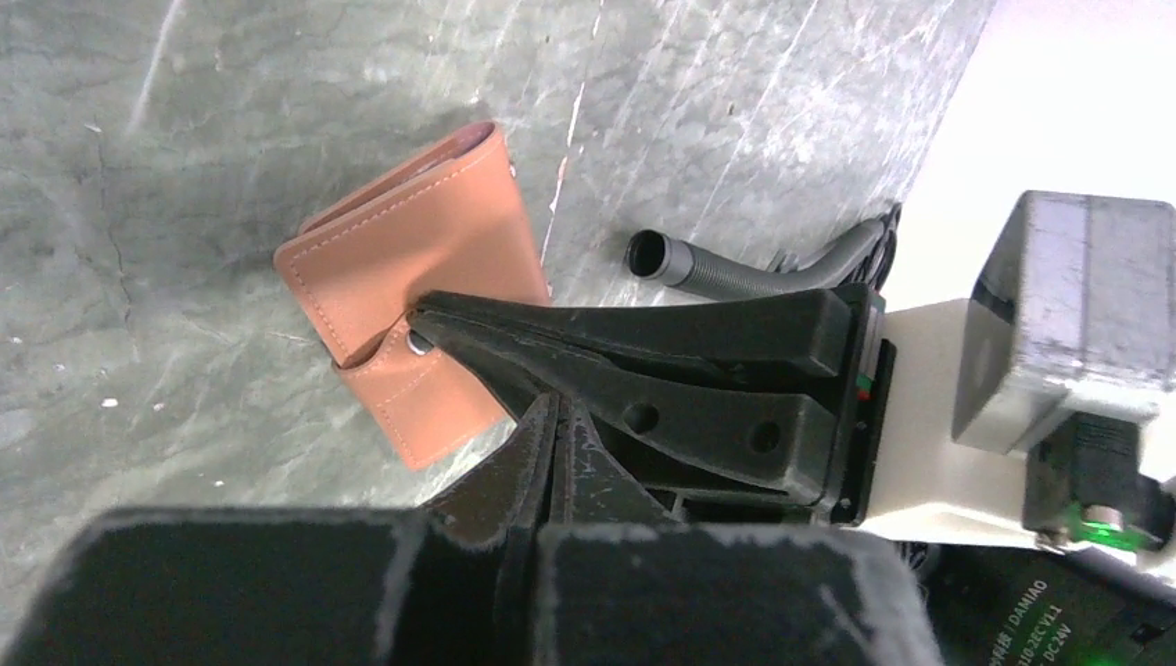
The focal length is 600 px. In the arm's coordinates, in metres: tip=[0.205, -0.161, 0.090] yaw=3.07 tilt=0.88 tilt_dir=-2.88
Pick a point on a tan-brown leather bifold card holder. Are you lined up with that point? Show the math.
Tan-brown leather bifold card holder: at (426, 232)
Where the gripper would land if lowered vertically: (436, 327)
Offset right in the picture ~ 0.011 m
Offset up in the picture ~ 0.022 m
Picture right, in the arm's axes = (cos(yaw), sin(yaw)) = (cos(3.07), sin(3.07)) = (-0.997, 0.072)
Picture up, in the arm's axes = (-sin(yaw), cos(yaw)) = (-0.072, -0.997)
Move = offset right * picture right + offset up * picture up = 0.011 * (-0.997, 0.072) + 0.022 * (-0.072, -0.997) = (-0.013, -0.021) m
New position = tip + move = (0.205, -0.161) + (-0.013, -0.021) = (0.192, -0.182) m
Length of the move = sqrt((-0.013)**2 + (-0.021)**2) = 0.025 m
Lined up (within 0.02 m)? 0.025 >= 0.02, so no
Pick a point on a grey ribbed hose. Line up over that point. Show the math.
Grey ribbed hose: at (663, 260)
Where the gripper would land if lowered vertically: (436, 327)
Offset right in the picture ~ 0.136 m
Offset up in the picture ~ -0.037 m (as if seen from straight overhead; perspective puts the point's pixel above the landing spot)
Picture right, in the arm's axes = (cos(yaw), sin(yaw)) = (cos(3.07), sin(3.07)) = (-0.997, 0.072)
Picture up, in the arm's axes = (-sin(yaw), cos(yaw)) = (-0.072, -0.997)
Move = offset right * picture right + offset up * picture up = 0.136 * (-0.997, 0.072) + (-0.037) * (-0.072, -0.997) = (-0.133, 0.047) m
New position = tip + move = (0.205, -0.161) + (-0.133, 0.047) = (0.072, -0.114) m
Length of the move = sqrt((-0.133)**2 + 0.047**2) = 0.141 m
Lined up already (within 0.02 m)? 0.141 >= 0.02, so no
